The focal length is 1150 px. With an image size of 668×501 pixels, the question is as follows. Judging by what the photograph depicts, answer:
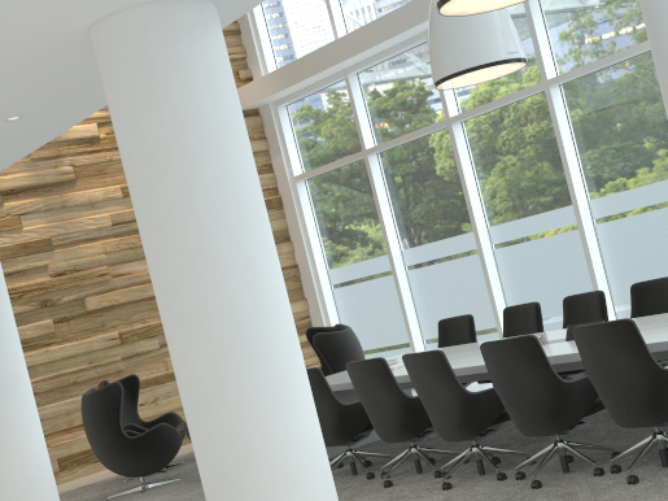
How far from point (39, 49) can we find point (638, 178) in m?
7.80

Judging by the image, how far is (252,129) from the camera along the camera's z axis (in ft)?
54.0

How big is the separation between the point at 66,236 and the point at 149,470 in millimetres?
4302

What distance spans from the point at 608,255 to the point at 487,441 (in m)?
4.08

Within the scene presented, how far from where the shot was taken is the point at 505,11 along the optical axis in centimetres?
1036

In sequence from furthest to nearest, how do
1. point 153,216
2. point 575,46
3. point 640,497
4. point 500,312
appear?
point 500,312
point 575,46
point 640,497
point 153,216

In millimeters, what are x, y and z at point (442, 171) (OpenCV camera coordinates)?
(1366, -979, 14433)

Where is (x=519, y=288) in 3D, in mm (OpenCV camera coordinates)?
(2231, 462, 13782)

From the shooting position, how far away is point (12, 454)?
8683 millimetres

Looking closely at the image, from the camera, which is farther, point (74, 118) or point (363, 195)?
point (363, 195)

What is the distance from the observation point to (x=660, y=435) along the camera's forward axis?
22.2 feet

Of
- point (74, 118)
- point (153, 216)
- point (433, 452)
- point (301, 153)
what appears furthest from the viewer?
point (301, 153)

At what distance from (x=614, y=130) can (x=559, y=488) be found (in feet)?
20.5

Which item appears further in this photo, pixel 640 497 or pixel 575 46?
pixel 575 46

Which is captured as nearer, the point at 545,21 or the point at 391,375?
the point at 391,375

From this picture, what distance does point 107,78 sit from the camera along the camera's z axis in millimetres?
5794

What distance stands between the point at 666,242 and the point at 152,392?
682cm

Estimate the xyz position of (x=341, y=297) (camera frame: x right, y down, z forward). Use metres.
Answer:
(0.11, 0.67, 16.27)

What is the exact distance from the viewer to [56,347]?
14361 mm

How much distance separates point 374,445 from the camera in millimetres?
10690

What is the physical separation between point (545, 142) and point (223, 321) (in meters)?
8.22

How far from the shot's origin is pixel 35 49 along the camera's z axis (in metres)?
6.02

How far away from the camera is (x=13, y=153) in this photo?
28.8ft
